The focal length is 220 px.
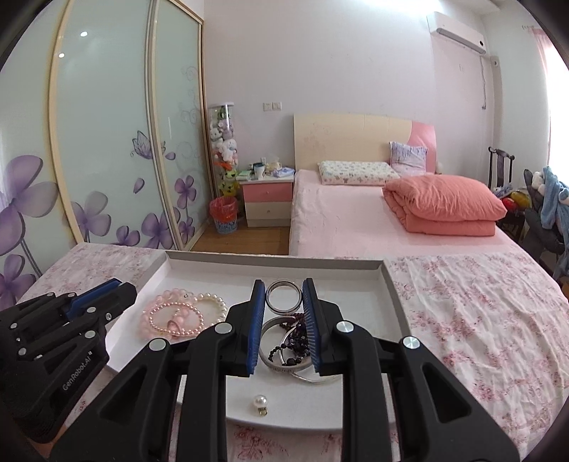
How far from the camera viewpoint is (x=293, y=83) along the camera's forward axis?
1.719 metres

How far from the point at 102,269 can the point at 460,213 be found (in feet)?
4.436

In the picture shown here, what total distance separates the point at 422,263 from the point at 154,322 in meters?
0.390

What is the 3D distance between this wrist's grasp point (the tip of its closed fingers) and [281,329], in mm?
116

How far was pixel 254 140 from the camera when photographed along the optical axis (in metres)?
2.002

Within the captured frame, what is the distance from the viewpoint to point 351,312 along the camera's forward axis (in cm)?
23.5

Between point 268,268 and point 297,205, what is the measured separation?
1.092 m

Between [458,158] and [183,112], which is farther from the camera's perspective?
[458,158]

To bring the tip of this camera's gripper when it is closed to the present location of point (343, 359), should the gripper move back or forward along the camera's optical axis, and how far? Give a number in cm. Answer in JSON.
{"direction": "back", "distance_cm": 6.5}

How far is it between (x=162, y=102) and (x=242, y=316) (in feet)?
5.601

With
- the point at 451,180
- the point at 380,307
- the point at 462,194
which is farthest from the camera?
the point at 451,180

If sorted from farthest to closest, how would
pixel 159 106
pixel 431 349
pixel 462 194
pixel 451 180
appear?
pixel 159 106 → pixel 451 180 → pixel 462 194 → pixel 431 349

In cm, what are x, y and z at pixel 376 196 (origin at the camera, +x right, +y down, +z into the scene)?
(63.6, -23.5, 140.7)

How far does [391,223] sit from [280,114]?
1.462 meters

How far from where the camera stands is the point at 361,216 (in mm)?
1151

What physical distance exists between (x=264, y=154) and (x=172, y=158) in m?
0.912

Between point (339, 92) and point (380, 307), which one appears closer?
point (380, 307)

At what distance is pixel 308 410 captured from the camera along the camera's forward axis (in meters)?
0.138

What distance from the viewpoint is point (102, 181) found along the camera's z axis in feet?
2.703

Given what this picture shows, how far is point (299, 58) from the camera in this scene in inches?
62.68

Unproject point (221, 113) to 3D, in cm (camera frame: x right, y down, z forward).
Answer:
(-57.5, -107.5, 174.5)

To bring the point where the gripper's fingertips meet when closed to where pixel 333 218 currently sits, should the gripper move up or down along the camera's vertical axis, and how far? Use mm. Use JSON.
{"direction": "up", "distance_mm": 105}

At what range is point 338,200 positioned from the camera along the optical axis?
136.6 cm

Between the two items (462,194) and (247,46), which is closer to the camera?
(462,194)

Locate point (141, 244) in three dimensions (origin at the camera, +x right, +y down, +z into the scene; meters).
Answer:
(-0.894, 0.087, 1.168)

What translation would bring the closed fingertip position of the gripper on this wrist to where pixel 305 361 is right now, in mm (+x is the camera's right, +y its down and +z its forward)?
(18, 82, 45)

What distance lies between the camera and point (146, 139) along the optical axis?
1.137 metres
